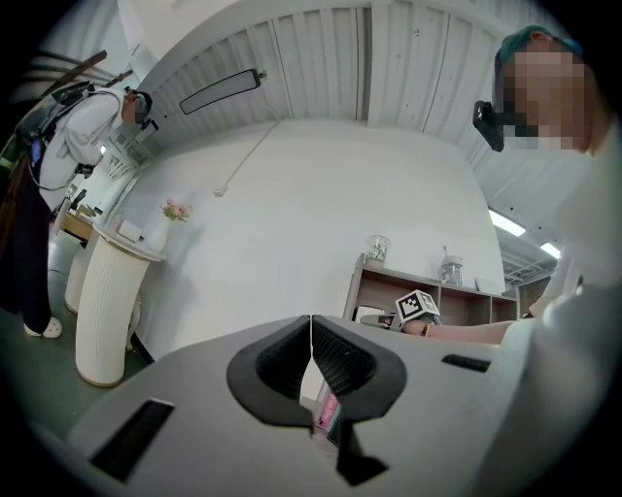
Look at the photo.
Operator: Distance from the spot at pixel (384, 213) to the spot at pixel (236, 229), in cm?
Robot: 83.4cm.
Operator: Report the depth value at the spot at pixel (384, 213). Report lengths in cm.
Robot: 72.5cm.
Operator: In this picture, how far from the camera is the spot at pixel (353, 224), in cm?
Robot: 71.9cm.
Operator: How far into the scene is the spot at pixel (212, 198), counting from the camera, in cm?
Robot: 96.6cm.
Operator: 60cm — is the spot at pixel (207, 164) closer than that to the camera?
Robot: Nope.
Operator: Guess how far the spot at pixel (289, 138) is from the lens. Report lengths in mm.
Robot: 1167mm.
